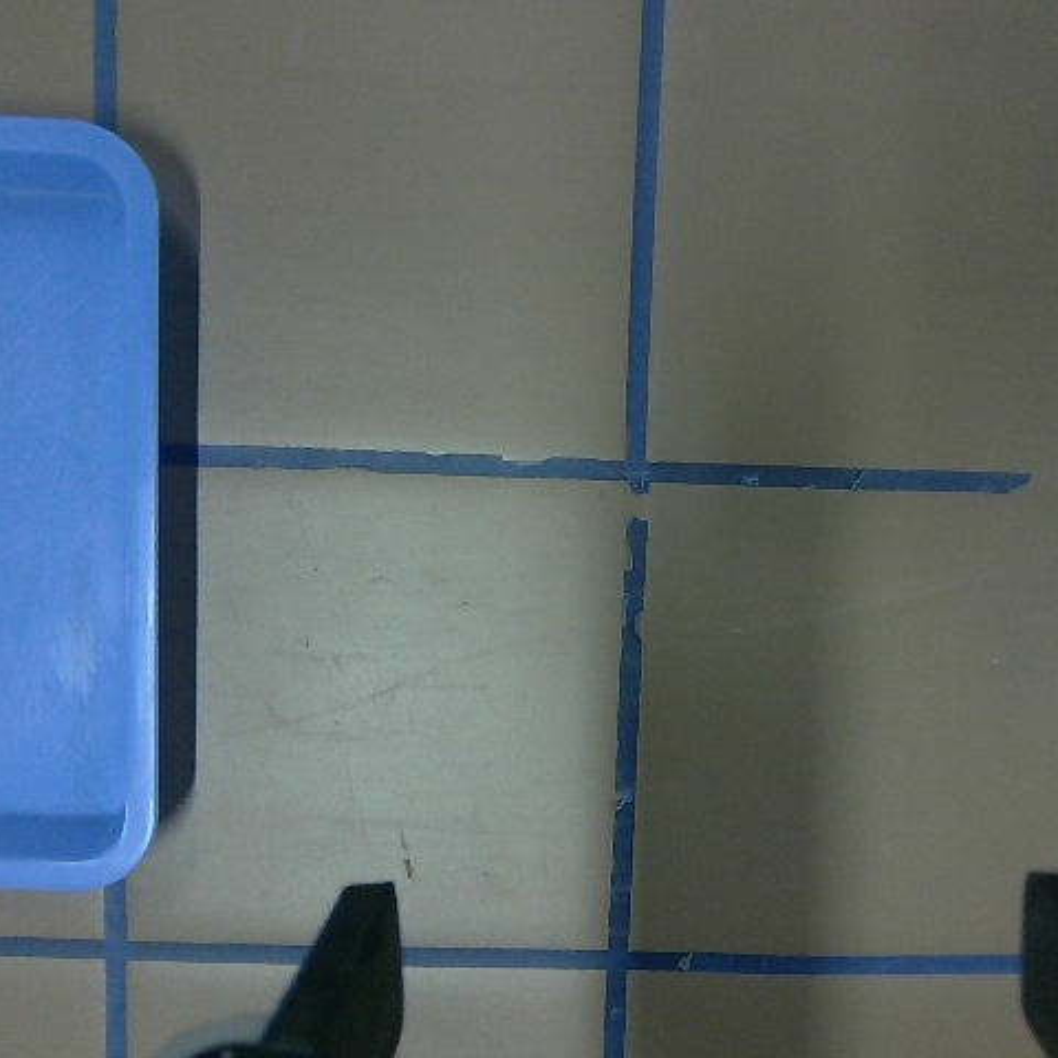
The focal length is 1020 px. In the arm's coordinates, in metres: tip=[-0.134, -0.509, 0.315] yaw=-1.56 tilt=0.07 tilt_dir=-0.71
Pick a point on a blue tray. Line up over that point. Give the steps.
Blue tray: at (31, 210)
Where the gripper would land: (624, 615)
Offset right in the image ≈ -0.257 m
Offset up in the image ≈ 0.188 m
Image right, in the arm's axes = (cos(yaw), sin(yaw)) = (cos(-1.56), sin(-1.56)) = (0.011, -1.000)
Image up, in the arm's axes = (-sin(yaw), cos(yaw)) = (1.000, 0.011)
Move = offset right · image right + offset up · image up = -0.257 · (0.011, -1.000) + 0.188 · (1.000, 0.011) = (0.185, 0.259) m
Goal = tip + move = (-0.134, -0.509) + (0.185, 0.259) = (0.051, -0.250) m
Length of the move = √(0.185² + 0.259²) = 0.318 m
Lined up before the move (within 0.02 m)? 0.318 ≥ 0.02, so no
